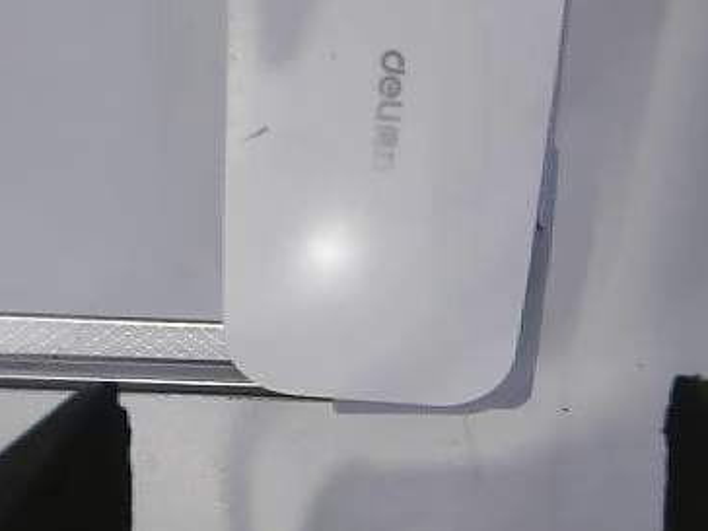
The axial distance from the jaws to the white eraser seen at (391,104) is 0.076 m.
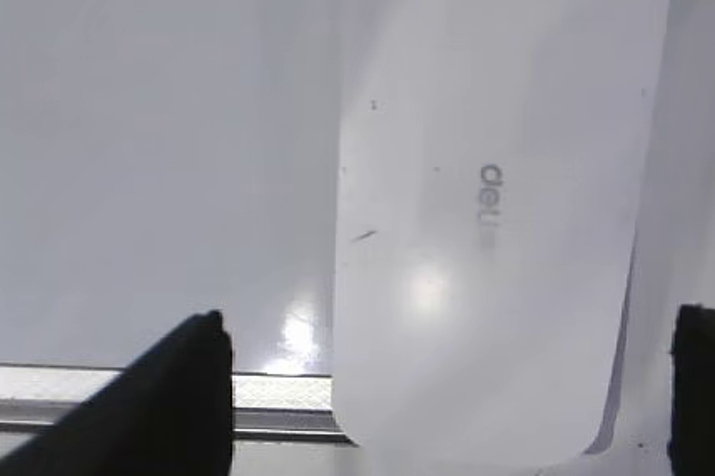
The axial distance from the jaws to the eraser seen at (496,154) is 0.052 m.
